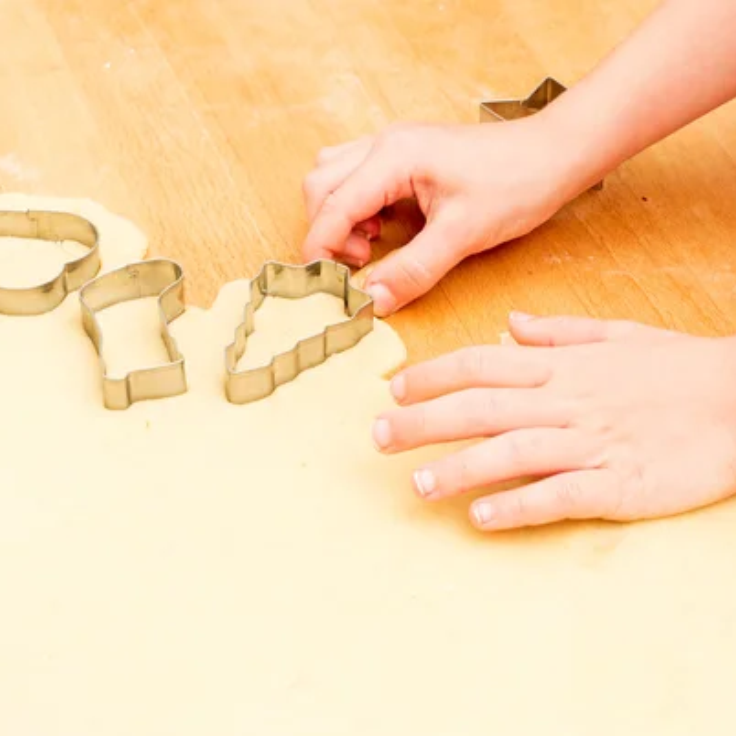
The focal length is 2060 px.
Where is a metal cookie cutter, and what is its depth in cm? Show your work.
Location: (167, 310)
Edge pixels: (134, 264), (143, 400)
Size in the image = sqrt((143 - 134)^2 + (400 - 264)^2) = 136 px
Actual size ≈ 4.8 cm
Distance = focal length * actual size / size in the image = 2060 * 4.8 / 136 = 72.7 cm
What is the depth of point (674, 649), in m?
0.64
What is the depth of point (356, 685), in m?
0.63
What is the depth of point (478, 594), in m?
0.65
